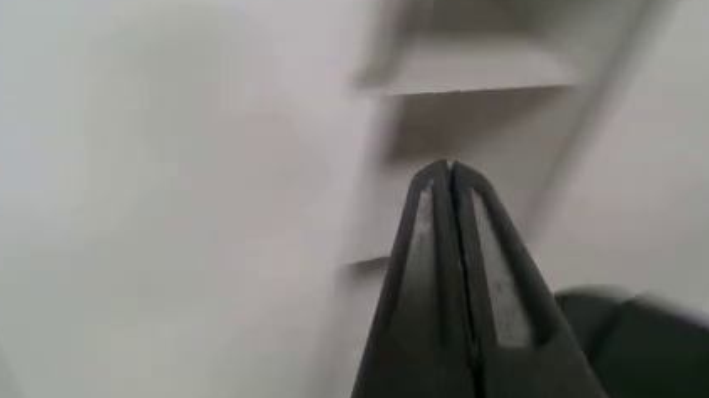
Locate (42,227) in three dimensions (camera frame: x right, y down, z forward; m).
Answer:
(-0.165, 0.015, 0.304)

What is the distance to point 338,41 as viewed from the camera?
32.6 cm

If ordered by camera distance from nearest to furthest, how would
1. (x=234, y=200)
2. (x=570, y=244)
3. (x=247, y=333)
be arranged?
(x=234, y=200), (x=247, y=333), (x=570, y=244)

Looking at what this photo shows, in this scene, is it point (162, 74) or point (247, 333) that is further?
point (247, 333)

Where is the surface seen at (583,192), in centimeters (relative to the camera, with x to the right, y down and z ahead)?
(22.1, -0.7, 51.2)

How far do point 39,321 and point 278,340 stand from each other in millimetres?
176

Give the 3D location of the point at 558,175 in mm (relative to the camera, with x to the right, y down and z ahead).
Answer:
(198, -23, 516)

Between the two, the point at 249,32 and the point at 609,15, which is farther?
the point at 609,15

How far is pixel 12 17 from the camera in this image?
245mm

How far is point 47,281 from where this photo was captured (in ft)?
1.064

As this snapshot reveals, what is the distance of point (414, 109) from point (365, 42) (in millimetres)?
70

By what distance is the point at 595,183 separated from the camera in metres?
0.501

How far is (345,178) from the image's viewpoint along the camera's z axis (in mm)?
391

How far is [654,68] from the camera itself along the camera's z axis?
1.393 ft

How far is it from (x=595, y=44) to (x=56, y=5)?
0.383m

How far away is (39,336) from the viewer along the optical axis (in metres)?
0.343

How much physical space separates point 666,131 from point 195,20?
0.385 meters

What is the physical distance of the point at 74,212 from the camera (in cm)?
30.8

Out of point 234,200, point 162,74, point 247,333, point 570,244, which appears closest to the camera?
point 162,74

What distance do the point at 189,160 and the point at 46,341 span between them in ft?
0.478

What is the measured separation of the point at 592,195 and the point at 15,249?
0.457 metres

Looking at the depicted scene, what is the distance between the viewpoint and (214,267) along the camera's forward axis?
1.239 feet

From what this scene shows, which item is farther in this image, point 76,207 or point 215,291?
point 215,291
